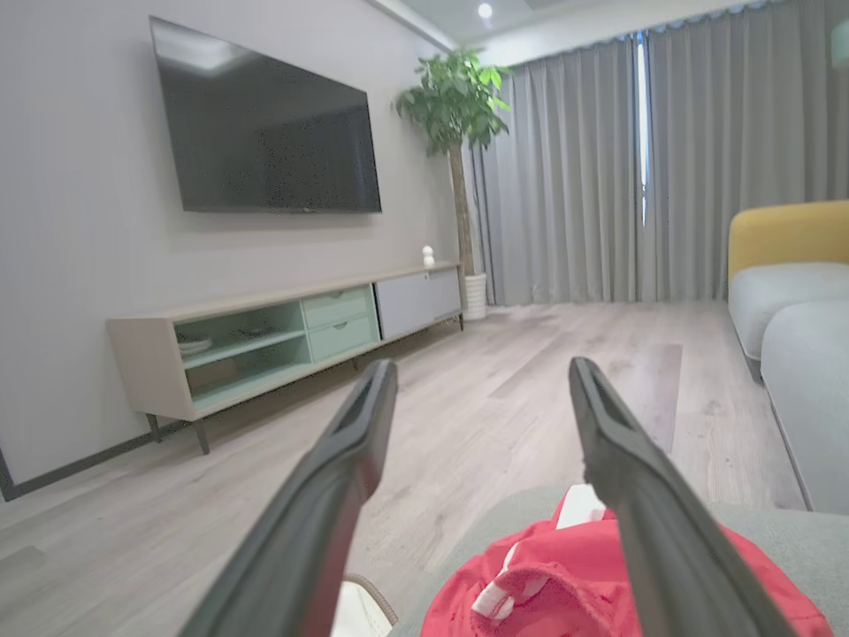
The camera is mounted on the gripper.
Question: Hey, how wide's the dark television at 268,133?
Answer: 73 cm.

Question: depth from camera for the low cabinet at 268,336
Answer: 183 cm.

